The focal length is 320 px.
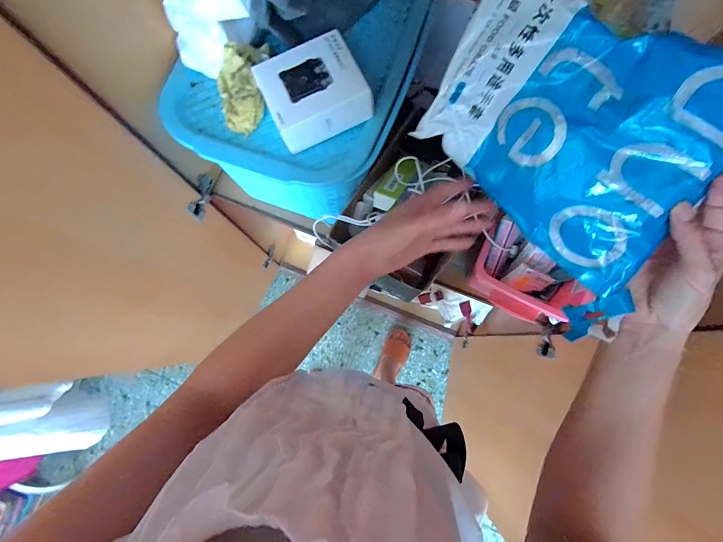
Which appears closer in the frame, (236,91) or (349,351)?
(236,91)

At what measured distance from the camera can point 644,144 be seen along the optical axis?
0.814ft

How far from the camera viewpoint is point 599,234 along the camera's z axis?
0.281 meters

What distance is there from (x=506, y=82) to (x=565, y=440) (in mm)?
349

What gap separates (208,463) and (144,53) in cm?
63.1

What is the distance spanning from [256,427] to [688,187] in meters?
0.394

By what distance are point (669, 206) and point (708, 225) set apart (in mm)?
52

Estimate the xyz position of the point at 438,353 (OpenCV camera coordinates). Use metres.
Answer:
(0.319, 0.343, 1.341)

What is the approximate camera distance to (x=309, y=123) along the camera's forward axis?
43.9 centimetres

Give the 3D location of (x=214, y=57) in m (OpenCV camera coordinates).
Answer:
(-0.211, -0.307, 0.466)

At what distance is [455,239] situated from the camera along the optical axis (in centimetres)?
39.6

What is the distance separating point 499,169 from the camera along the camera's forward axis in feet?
1.055

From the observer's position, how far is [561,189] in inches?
11.21

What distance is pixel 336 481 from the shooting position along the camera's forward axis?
21.7 centimetres

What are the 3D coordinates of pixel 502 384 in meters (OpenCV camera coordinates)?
(0.459, 0.371, 1.053)

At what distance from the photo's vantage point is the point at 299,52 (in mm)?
444

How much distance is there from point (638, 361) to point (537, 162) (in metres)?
0.202

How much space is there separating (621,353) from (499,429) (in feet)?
2.861

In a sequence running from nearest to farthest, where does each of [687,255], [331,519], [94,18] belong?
[331,519] < [687,255] < [94,18]

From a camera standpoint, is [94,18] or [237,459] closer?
[237,459]

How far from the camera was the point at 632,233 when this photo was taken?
0.269 m

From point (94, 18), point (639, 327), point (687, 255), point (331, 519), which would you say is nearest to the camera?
point (331, 519)

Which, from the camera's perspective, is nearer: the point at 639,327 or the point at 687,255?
the point at 687,255
